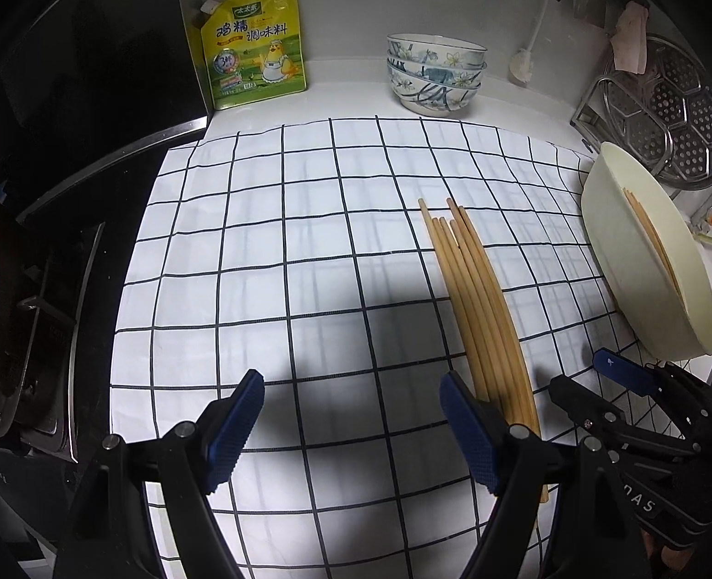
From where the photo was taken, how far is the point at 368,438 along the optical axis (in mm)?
142

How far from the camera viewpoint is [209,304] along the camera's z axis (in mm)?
168

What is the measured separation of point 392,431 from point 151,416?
0.151m

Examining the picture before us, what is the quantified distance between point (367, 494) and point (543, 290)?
19.8cm

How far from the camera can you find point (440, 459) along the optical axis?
13.8 centimetres

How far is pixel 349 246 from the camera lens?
0.196m

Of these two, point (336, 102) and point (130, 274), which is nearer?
point (130, 274)

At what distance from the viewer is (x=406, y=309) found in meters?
0.179

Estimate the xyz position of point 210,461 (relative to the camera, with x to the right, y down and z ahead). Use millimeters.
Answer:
(-41, 48, 61)

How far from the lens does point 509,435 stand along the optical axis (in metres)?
0.069

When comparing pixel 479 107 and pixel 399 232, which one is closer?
pixel 399 232

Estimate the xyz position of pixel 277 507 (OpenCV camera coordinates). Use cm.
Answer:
(-4.4, 12.2, 11.8)

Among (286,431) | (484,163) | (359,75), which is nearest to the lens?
(286,431)

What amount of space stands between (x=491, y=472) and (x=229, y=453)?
0.080m

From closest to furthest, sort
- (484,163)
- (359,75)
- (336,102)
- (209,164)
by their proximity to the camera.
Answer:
(209,164)
(484,163)
(336,102)
(359,75)

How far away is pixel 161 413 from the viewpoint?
0.132 meters

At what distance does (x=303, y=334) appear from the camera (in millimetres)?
167

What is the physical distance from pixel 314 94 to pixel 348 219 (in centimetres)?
24.0

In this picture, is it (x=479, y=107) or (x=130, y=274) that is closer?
(x=130, y=274)

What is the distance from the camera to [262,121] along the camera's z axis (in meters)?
0.275

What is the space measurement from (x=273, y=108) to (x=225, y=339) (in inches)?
11.45

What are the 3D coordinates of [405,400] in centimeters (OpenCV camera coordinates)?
(2.9, 6.4, 15.3)

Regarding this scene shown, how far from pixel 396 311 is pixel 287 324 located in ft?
0.225
